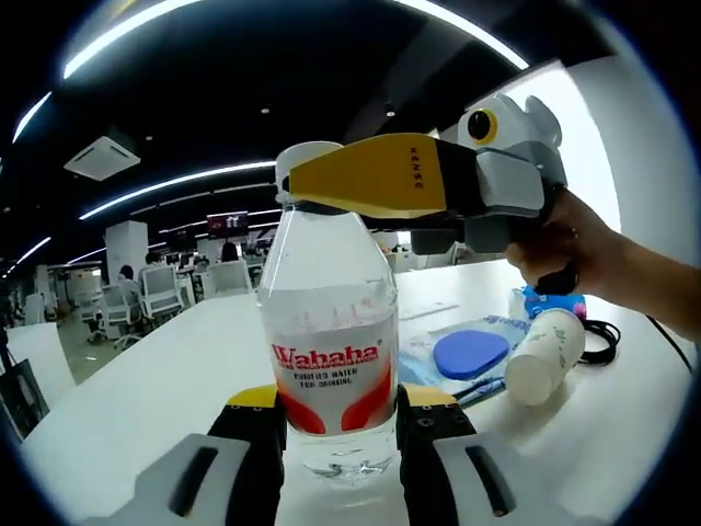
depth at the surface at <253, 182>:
169.4 in
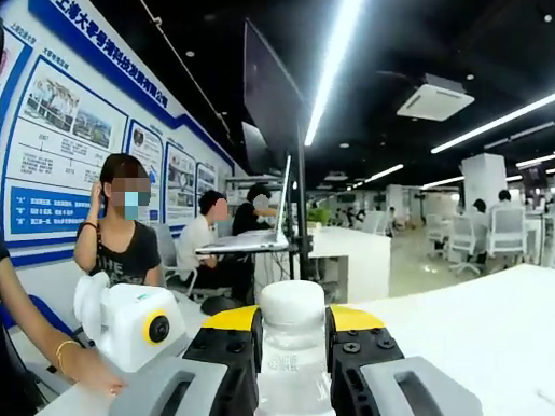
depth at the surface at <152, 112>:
83.0 in
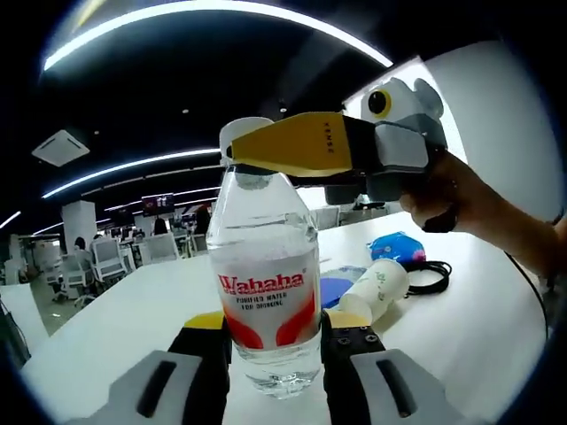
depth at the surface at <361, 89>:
103.6 in
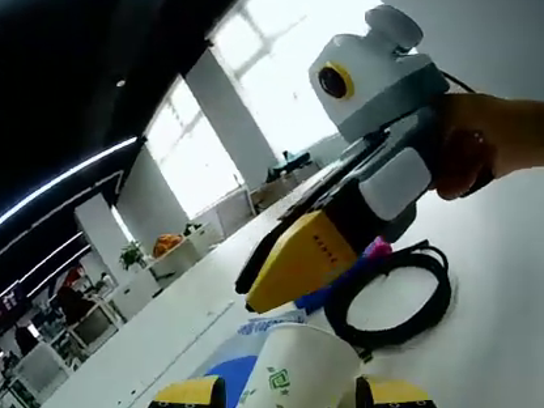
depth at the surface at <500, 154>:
5.3 in
